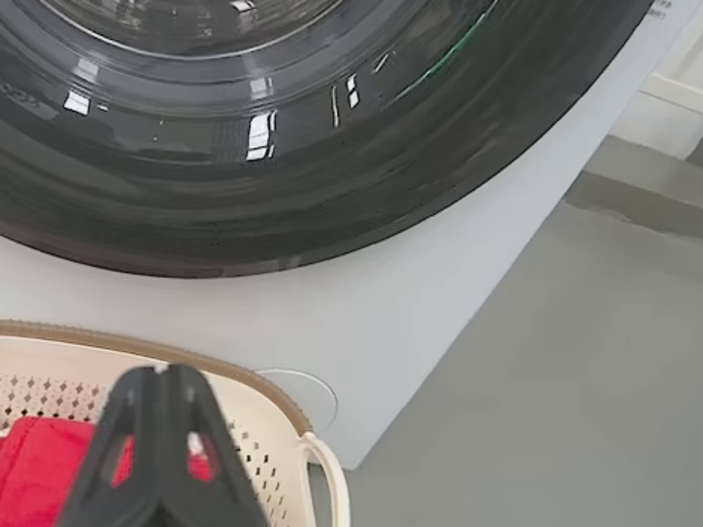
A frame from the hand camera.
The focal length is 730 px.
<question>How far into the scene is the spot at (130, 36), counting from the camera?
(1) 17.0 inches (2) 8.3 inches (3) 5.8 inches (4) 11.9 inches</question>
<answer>1</answer>
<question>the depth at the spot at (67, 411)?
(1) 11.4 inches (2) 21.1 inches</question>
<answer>2</answer>
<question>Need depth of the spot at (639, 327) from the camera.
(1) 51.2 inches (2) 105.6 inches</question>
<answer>1</answer>
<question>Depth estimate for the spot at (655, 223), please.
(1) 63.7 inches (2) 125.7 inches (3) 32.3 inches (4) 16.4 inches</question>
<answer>1</answer>
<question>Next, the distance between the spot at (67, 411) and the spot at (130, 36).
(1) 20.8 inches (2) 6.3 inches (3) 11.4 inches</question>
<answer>3</answer>
